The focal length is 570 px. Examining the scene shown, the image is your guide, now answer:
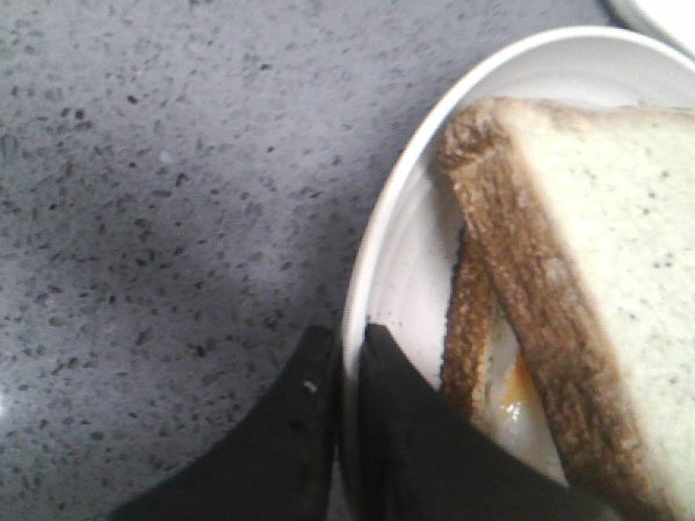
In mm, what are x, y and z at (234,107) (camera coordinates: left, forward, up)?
(28, 142, 39)

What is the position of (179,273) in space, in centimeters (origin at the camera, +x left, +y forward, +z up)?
(3.9, 13.4, -0.3)

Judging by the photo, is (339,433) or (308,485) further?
(339,433)

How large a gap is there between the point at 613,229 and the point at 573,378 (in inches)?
1.40

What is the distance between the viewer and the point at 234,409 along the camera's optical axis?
137 millimetres

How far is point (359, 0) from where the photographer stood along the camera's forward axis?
0.525 feet

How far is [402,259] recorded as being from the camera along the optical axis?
14.9cm

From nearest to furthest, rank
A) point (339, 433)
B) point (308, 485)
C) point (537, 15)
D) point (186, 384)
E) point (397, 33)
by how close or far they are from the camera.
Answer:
point (308, 485) < point (339, 433) < point (186, 384) < point (397, 33) < point (537, 15)

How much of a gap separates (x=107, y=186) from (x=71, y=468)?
0.061 metres

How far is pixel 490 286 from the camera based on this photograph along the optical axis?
0.464ft

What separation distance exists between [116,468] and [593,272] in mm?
112

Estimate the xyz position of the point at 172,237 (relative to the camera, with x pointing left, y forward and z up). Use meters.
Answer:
(0.041, 0.134, 0.005)

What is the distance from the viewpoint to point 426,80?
168 mm

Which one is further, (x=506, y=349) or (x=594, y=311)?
(x=506, y=349)

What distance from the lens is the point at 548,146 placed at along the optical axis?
0.132 meters

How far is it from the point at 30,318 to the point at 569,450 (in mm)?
118

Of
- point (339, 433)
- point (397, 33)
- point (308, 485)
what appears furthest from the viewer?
point (397, 33)

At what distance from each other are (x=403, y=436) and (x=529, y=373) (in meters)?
0.066

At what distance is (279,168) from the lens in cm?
14.6

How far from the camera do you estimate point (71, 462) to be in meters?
0.122

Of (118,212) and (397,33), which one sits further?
(397,33)

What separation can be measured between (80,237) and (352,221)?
0.066 m

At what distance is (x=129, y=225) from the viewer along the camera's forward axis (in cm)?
13.0
